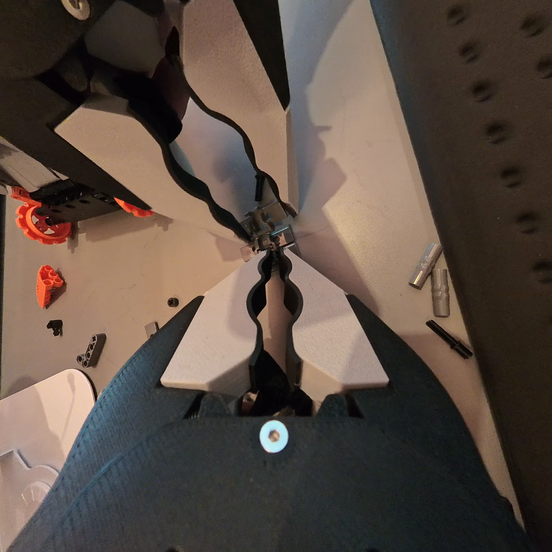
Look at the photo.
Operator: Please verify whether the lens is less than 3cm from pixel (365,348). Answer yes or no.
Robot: no
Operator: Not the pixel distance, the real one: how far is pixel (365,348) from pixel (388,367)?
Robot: 0.8cm
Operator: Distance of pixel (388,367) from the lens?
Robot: 6.8cm
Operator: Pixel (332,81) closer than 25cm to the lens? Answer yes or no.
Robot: yes
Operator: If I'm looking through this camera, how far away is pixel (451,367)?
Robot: 12.0cm
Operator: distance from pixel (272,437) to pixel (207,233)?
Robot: 15.3cm
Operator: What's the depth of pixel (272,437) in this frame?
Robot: 5.2cm
